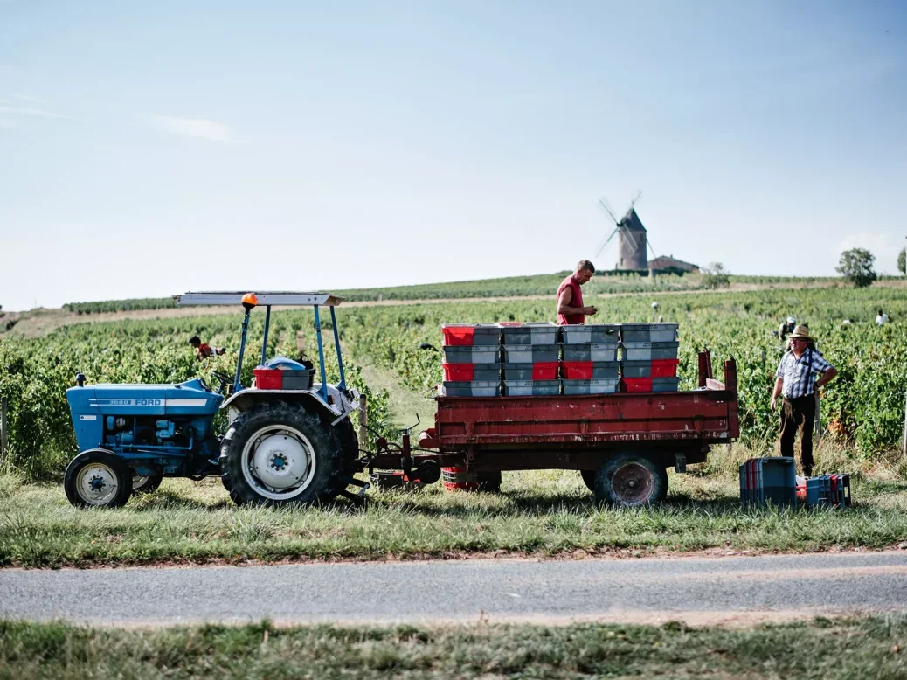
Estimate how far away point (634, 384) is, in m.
9.23
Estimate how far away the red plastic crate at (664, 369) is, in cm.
926.6
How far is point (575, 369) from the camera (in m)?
9.13
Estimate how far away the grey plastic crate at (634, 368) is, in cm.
921.1
